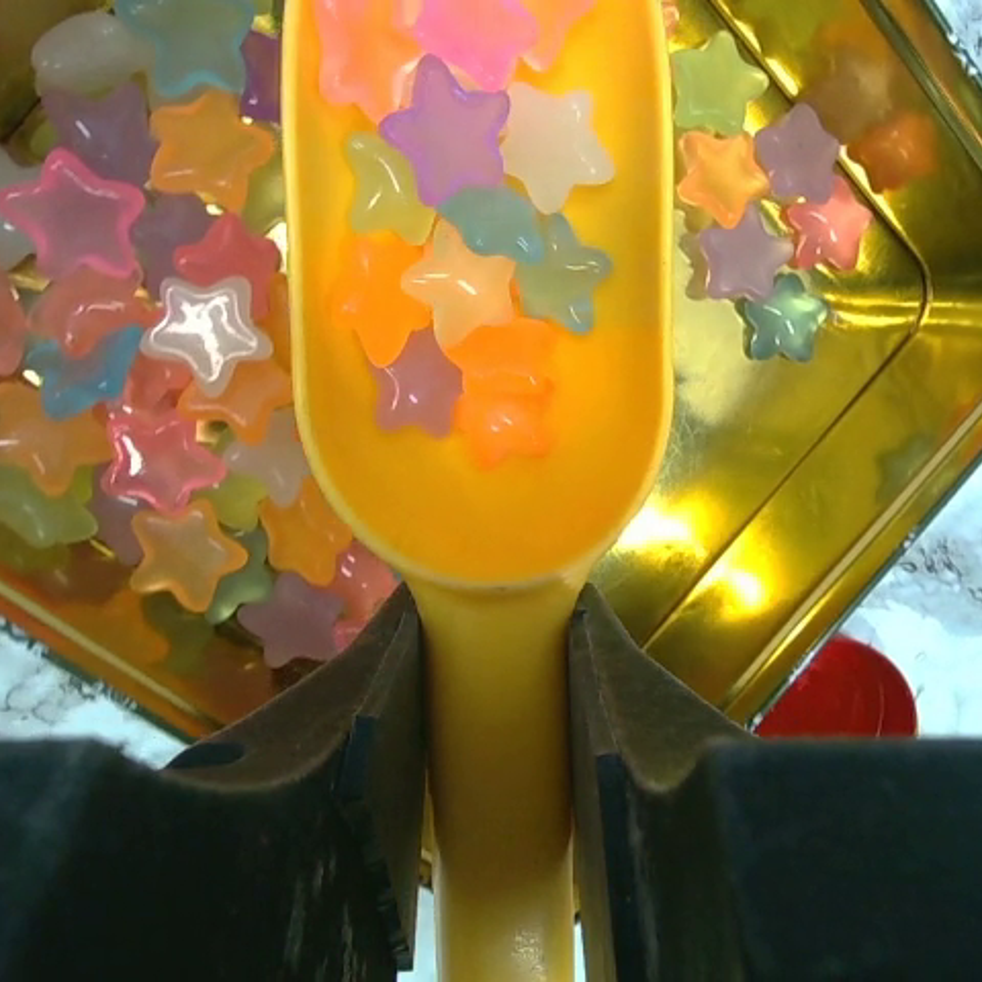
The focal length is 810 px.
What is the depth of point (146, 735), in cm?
17.9
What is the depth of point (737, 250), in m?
0.176
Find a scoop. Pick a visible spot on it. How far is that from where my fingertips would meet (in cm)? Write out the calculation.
Where the fingertips would meet: at (506, 602), depth ≈ 14.9 cm
Scoop: at (494, 551), depth ≈ 12.4 cm
Forward = object depth − fingertip depth = 12.4 − 14.9 = -2.5 cm
Right of the fingertips ≈ -0.1 cm
Down from the fingertips ≈ -1.1 cm
Straight-line distance = √(forward² + right² + down²) = √((-2.5)² + (-0.1)² + (-1.1)²) = 2.7 cm
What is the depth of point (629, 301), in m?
0.132
